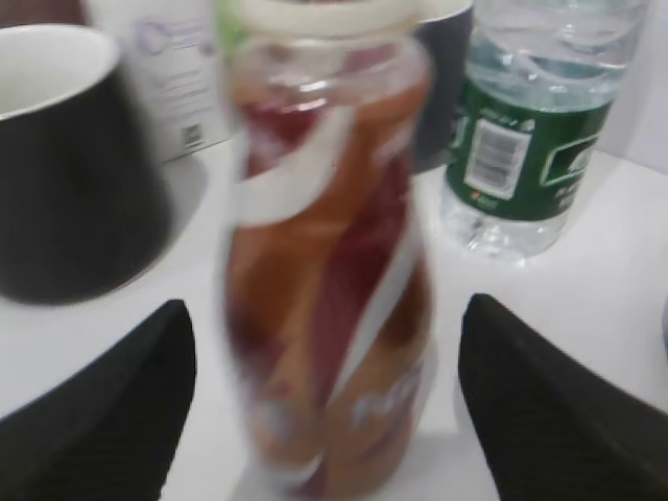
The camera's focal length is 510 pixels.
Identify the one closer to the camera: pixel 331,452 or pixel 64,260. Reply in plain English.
It's pixel 331,452.
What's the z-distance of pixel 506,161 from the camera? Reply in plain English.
Somewhere near 7.9 inches.
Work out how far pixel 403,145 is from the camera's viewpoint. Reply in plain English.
I'd say 3.5 inches.
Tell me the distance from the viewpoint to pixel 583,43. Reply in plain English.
That's 6.8 inches.
